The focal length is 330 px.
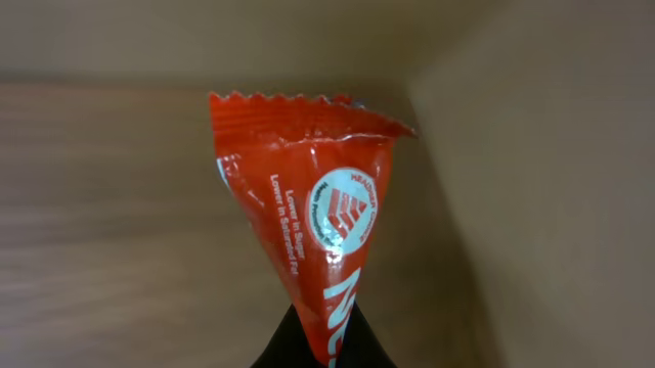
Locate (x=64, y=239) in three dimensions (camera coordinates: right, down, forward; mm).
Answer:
(-177, 39, 225)

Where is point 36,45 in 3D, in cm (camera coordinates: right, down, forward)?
(-20.0, -9.5, 22.8)

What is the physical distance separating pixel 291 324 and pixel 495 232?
0.378 m

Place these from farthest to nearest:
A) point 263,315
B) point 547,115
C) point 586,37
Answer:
point 547,115, point 586,37, point 263,315

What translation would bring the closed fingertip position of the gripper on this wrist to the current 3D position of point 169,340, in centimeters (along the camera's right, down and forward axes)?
(-11.0, 7.8, 14.0)

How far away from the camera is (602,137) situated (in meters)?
0.296

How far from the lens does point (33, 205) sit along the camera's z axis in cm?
22.2

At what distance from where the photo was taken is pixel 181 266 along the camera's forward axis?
0.832 feet

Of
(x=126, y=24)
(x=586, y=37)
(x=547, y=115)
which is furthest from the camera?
(x=547, y=115)

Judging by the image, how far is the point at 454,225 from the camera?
41.2 centimetres

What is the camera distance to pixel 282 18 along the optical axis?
27.1 centimetres

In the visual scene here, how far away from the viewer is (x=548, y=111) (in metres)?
0.328

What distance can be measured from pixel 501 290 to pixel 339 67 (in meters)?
0.318

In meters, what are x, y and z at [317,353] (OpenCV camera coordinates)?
(-0.001, 0.033, 0.064)

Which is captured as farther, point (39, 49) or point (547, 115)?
point (547, 115)

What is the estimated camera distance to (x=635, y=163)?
0.920 ft

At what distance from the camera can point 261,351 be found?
0.261 m

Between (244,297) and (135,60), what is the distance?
21.2 centimetres

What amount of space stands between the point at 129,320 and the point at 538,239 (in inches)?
15.04

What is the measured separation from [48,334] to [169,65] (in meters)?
0.215

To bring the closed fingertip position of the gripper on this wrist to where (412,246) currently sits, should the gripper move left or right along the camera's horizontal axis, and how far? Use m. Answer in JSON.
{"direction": "right", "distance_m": 0.099}

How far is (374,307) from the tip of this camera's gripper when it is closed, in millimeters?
247

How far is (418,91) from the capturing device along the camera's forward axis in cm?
45.0

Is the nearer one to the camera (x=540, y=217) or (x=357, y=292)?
(x=357, y=292)

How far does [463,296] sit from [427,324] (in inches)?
2.59

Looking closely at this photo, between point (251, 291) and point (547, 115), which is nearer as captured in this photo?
point (251, 291)

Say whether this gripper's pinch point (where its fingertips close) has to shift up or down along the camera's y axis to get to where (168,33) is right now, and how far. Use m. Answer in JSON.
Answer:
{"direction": "up", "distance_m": 0.149}
